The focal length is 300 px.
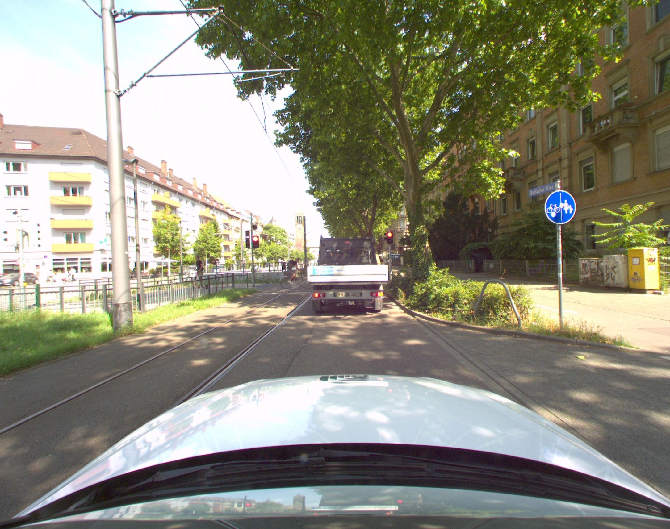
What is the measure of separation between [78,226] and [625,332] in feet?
161

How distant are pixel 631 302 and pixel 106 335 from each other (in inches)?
499

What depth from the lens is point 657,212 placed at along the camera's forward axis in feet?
47.0

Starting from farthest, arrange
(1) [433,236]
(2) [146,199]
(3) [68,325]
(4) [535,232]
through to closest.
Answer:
(2) [146,199], (1) [433,236], (4) [535,232], (3) [68,325]

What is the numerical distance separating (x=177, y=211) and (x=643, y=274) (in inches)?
2490

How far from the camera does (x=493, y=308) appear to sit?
21.2 ft

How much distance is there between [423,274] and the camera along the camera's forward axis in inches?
429

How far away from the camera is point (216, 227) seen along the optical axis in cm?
5980

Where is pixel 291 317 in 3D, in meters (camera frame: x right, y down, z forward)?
(-1.19, 1.43, 8.18)

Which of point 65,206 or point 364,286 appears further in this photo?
point 65,206

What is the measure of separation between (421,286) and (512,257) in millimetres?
11933

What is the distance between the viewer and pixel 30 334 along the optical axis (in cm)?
636

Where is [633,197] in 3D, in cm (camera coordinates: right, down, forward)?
(1559, -344, 1529)

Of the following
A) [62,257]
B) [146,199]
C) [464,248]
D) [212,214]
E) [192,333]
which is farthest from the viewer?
[212,214]

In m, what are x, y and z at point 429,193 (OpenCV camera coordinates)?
(4.96, -3.67, 15.53)

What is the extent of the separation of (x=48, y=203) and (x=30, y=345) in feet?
143

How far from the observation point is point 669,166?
13798 mm

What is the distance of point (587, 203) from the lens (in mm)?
18362

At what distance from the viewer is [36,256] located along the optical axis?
122ft

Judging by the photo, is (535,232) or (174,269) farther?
(174,269)

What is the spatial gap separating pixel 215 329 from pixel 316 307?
9.22ft

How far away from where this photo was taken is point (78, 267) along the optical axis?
125ft

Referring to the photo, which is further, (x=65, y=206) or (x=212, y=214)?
(x=212, y=214)
